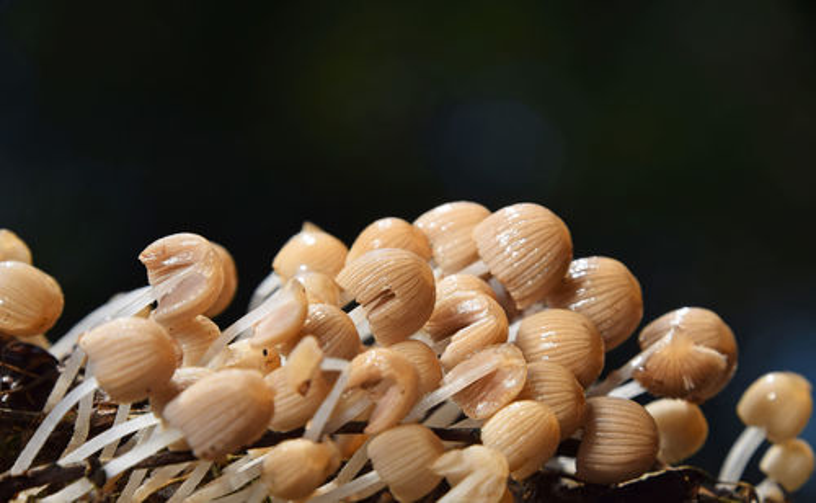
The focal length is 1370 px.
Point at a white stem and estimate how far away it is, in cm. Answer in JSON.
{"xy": [51, 425], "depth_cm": 11.5}
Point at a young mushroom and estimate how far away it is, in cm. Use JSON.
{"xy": [767, 417], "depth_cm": 15.0}
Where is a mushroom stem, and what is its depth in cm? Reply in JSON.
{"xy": [741, 454], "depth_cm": 15.2}
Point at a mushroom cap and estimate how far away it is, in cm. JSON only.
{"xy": [524, 250], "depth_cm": 12.8}
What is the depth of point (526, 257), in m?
0.128
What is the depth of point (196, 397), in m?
0.107
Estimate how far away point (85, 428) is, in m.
0.117
